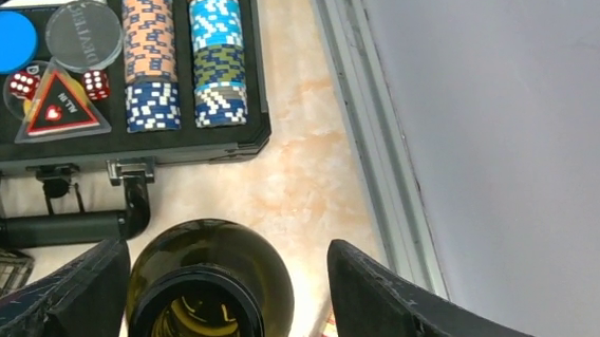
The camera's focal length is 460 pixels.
1. Current distance from fingertips to the wine bottle at (209,287)? Don't use digits.
Two inches.
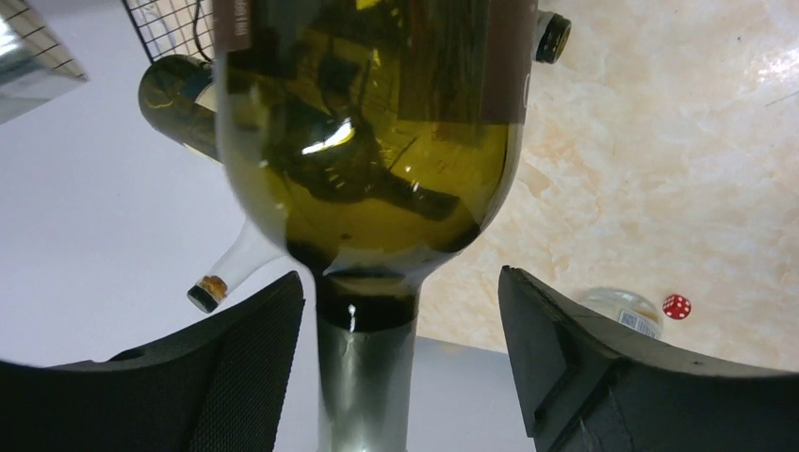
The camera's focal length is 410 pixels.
2. Current distance from fingertips to the wine bottle at (175,87)? Don't use digits.
Eleven inches.
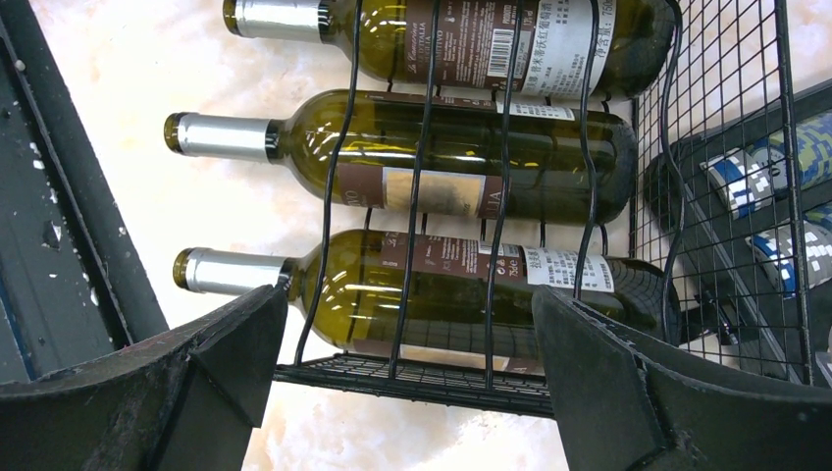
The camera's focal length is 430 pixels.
3. Current distance from fingertips to the dark green wine bottle at (475,34)? Don't use digits.
Seven inches.
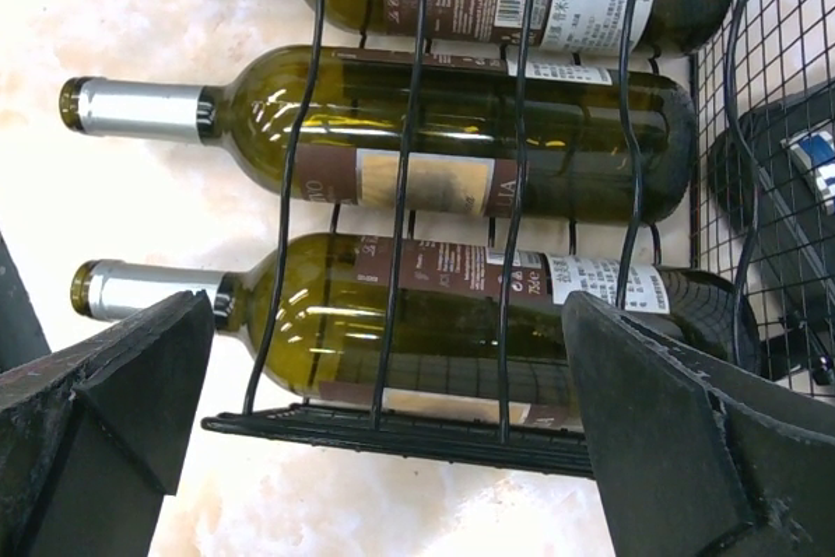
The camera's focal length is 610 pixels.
4. Current distance from fingertips to the dark green wine bottle at (329,329)? Don't use digits.
Four inches.
